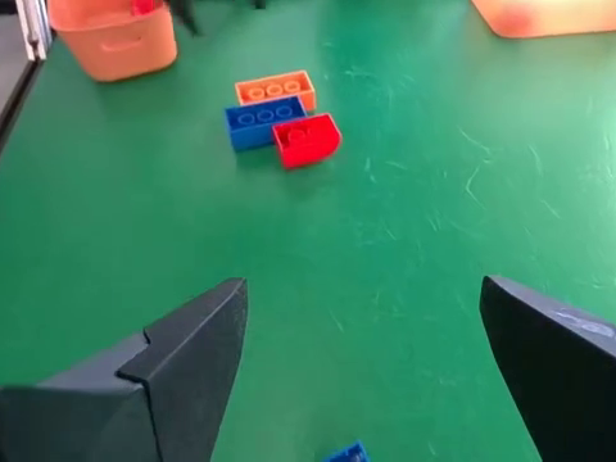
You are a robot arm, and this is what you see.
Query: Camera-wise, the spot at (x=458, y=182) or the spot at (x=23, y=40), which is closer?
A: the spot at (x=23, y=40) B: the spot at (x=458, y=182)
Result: B
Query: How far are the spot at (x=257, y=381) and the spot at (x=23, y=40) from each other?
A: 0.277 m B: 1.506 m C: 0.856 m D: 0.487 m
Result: D
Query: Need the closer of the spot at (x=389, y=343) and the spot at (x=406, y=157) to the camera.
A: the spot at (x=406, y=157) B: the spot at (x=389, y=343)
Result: B
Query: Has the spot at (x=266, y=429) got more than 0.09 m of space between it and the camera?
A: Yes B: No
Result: A
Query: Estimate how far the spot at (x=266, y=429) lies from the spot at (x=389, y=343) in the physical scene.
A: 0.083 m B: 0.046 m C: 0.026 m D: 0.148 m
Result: A
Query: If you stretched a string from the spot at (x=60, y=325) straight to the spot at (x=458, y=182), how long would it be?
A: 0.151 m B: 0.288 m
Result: B
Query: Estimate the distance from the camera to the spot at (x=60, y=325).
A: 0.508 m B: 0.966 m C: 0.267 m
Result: C
